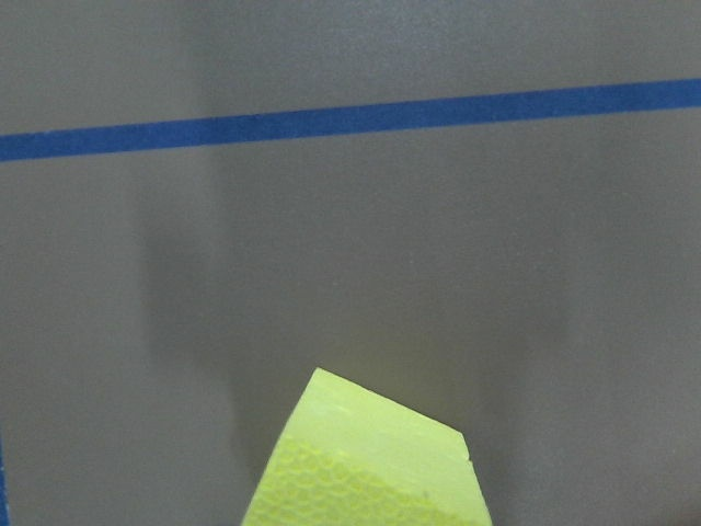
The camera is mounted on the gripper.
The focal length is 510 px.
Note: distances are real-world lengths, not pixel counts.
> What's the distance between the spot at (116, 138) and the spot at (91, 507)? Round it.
approx 14 centimetres
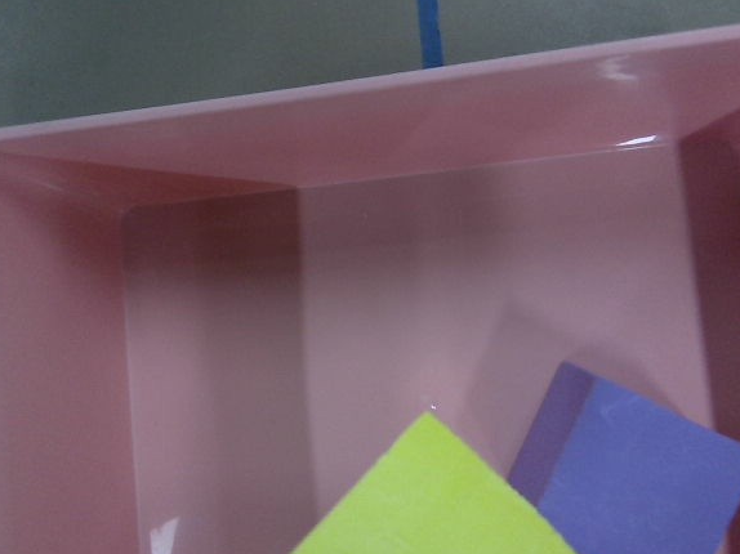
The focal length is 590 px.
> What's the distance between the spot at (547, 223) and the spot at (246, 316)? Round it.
approx 15 centimetres
